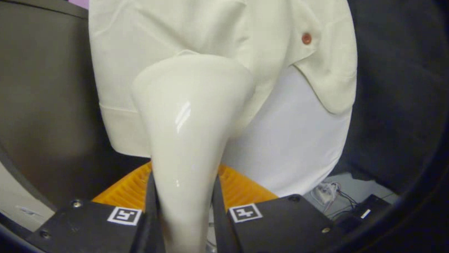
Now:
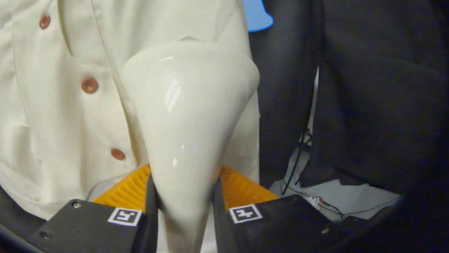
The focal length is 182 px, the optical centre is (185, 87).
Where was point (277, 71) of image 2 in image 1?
hidden
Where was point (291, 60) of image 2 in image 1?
hidden
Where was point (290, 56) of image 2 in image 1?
hidden
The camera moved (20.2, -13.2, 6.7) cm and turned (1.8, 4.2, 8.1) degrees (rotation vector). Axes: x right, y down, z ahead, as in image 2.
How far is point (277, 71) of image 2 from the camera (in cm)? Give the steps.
Same point in image 1: hidden, so can't triangulate
Depth ~ 47.8 cm
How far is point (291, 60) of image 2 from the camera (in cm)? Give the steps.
Same point in image 1: hidden, so can't triangulate
Depth ~ 47.3 cm
